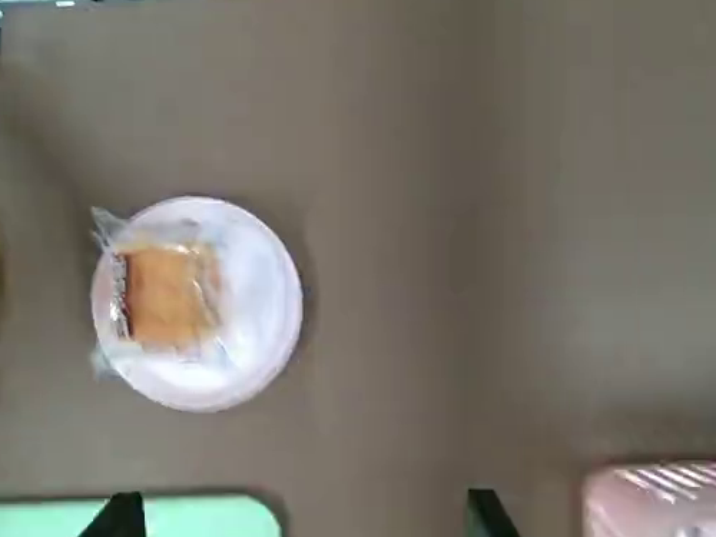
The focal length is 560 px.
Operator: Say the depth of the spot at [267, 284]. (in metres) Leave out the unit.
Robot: 0.492
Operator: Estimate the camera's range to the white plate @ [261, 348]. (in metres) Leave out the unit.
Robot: 0.489
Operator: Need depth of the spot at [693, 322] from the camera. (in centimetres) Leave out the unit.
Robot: 49.4
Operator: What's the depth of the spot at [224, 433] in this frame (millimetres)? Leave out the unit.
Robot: 492
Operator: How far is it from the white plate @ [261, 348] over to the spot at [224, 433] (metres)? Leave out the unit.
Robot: 0.086
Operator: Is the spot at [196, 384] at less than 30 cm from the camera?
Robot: Nope
